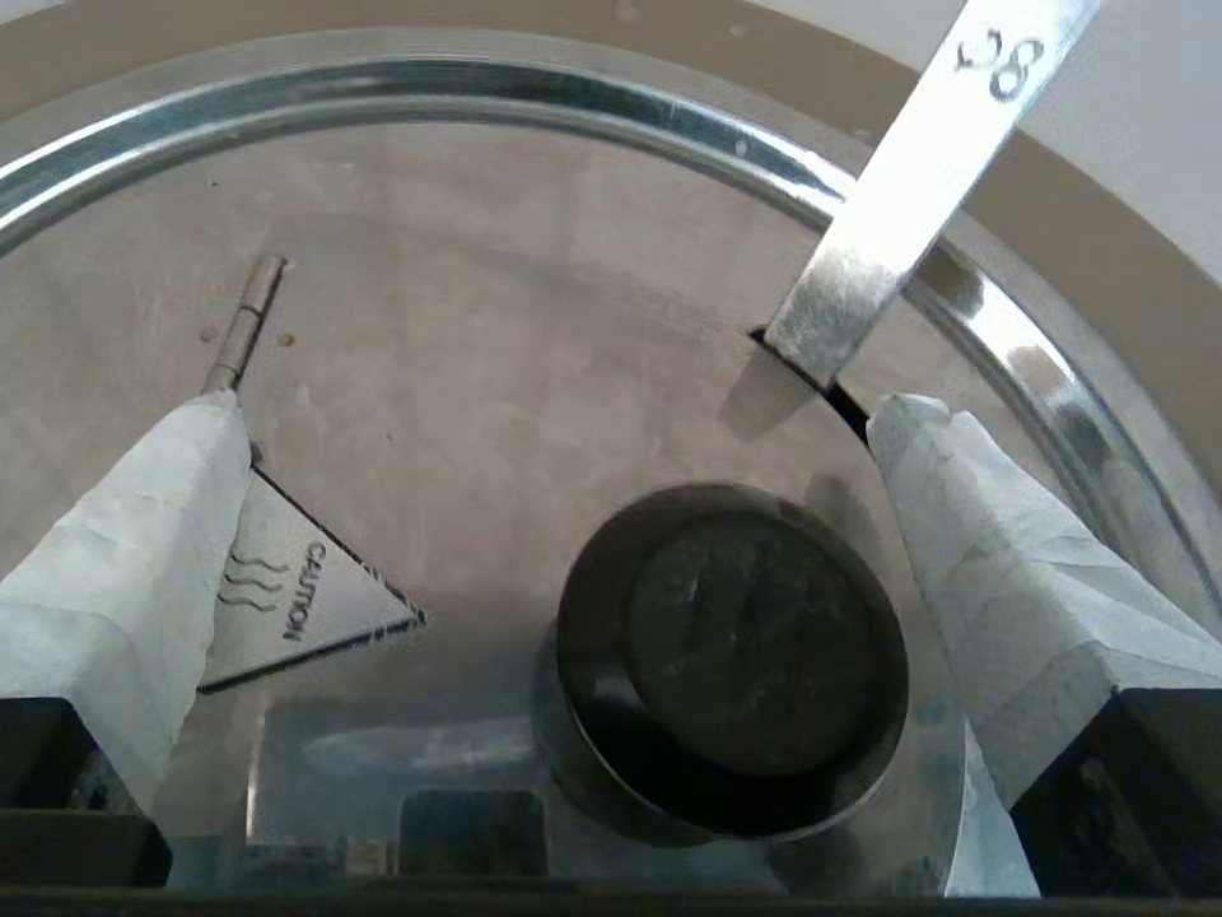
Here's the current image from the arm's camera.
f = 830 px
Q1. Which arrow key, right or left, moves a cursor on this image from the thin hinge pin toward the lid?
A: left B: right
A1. B

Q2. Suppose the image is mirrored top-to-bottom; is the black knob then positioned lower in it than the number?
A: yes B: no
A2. B

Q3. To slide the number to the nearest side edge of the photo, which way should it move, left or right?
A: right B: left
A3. A

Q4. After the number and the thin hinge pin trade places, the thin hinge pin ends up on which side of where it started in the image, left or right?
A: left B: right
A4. B

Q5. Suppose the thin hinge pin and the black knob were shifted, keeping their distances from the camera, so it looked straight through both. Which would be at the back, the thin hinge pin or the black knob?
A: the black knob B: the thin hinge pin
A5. B

